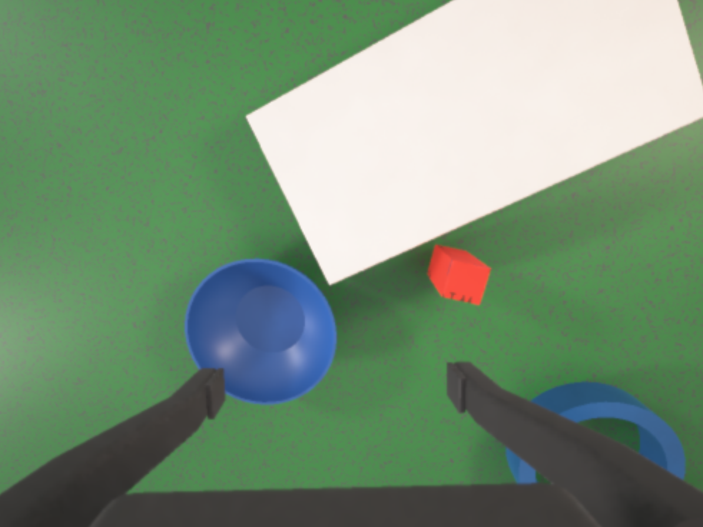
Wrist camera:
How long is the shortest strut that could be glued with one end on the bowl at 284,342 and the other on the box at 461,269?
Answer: 0.06 m
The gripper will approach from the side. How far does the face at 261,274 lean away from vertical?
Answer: 48°
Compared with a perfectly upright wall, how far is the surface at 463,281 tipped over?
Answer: 90°
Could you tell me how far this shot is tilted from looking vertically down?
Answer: 12°
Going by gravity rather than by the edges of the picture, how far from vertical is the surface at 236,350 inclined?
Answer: 52°
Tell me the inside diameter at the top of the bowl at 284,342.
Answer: 0.09 m
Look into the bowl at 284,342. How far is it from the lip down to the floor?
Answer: 0.03 m
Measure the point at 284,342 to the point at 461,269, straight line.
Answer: 0.13 m
